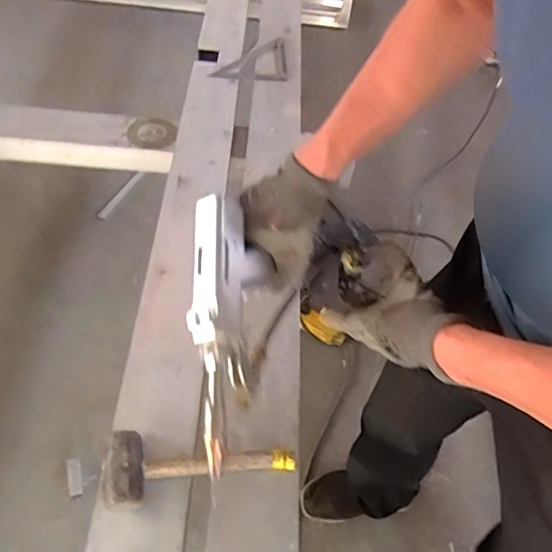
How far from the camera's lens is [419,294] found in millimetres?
498

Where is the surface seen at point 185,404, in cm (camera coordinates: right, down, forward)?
(-13.8, 19.7, 78.2)

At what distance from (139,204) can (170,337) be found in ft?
2.843

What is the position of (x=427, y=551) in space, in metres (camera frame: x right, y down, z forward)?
(0.340, 0.619, 1.142)

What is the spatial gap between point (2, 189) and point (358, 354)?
1107 mm

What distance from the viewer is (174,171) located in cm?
106.5

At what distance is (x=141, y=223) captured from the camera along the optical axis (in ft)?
5.305

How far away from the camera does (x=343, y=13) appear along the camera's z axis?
2.465 metres

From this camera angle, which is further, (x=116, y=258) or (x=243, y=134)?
(x=116, y=258)

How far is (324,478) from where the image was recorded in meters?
1.201

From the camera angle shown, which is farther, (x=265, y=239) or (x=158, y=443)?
(x=158, y=443)

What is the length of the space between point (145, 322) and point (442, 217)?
1179mm

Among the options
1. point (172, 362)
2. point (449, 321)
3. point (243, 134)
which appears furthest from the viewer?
point (243, 134)

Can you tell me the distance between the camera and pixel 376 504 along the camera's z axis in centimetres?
114.0

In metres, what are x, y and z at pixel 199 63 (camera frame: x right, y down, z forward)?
(-0.198, -0.549, 1.315)

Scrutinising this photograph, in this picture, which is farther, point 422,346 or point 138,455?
point 138,455

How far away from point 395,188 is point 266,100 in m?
0.640

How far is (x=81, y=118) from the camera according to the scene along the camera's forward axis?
48.25 inches

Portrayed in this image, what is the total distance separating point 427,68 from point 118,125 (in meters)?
0.921

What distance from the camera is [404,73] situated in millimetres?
471

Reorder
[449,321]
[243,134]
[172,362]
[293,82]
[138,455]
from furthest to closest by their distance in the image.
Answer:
1. [293,82]
2. [243,134]
3. [172,362]
4. [138,455]
5. [449,321]

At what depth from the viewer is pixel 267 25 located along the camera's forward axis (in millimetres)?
1479

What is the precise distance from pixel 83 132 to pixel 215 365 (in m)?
0.945
